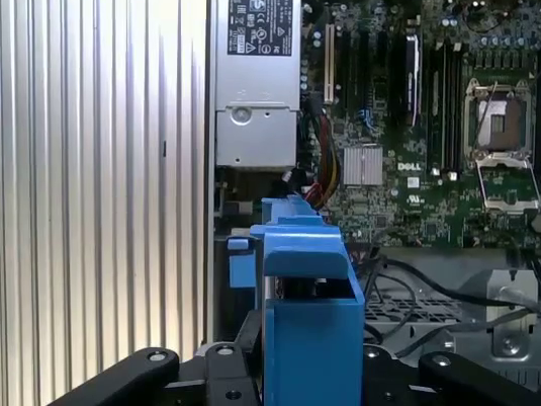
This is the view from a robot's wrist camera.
> Please tell me the depth of the point at (11, 330) as seen from the camera. Use centimetres. Return JSON.
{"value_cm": 47.0}
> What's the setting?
An open computer case
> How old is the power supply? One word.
Unknown
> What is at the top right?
It is a green computer motherboard.
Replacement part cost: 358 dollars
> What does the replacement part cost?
358 dollars
